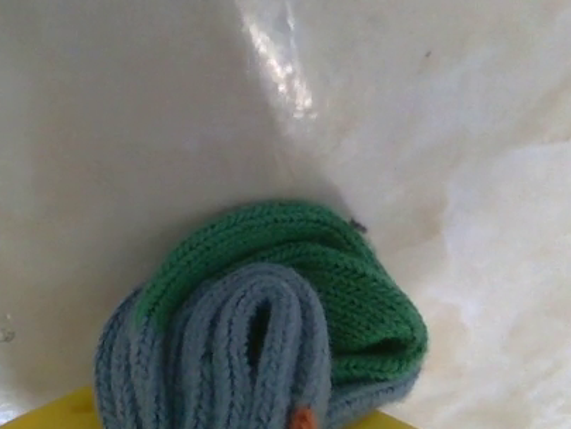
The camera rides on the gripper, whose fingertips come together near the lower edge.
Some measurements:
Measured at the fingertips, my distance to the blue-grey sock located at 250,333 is 3.1cm.
